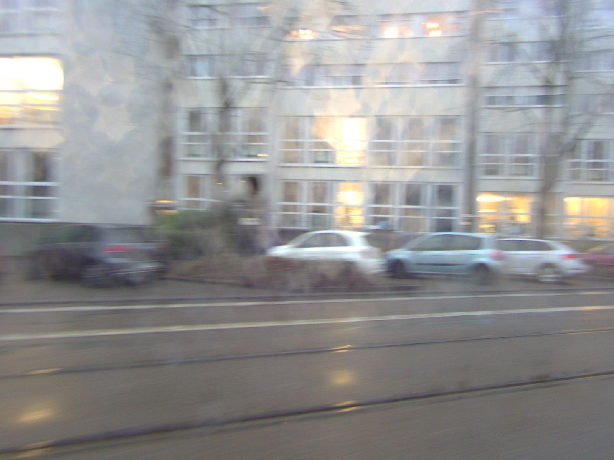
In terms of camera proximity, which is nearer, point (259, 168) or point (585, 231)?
point (259, 168)

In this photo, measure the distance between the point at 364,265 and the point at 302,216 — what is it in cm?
1235

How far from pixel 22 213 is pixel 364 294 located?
48.9 ft

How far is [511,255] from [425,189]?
9.61m

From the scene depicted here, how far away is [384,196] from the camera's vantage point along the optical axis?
73.2 feet

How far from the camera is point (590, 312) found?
714 centimetres

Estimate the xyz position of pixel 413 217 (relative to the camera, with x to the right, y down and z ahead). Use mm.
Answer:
(6260, -721, 22194)

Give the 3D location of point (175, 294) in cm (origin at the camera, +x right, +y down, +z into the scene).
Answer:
(-273, 128, 780)

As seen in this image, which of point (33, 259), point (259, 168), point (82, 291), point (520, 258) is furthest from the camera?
point (259, 168)

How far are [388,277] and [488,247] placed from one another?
3135 millimetres

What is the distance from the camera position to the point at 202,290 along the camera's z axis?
26.8 feet

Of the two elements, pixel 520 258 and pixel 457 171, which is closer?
pixel 520 258

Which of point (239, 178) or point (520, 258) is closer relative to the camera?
point (520, 258)

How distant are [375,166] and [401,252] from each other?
10.6 m

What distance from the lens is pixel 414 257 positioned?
12.5 m

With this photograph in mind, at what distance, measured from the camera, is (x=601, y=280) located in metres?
12.6

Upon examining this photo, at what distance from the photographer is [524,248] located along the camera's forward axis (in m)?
12.9

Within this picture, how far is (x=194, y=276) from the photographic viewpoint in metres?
10.00

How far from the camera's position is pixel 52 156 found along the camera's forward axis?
15.4 m

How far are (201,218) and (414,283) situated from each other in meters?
9.39

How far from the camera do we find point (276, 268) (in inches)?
374

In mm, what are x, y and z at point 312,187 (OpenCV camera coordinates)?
(440, -3029, 27916)

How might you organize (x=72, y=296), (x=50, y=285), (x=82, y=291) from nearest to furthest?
(x=72, y=296) → (x=82, y=291) → (x=50, y=285)
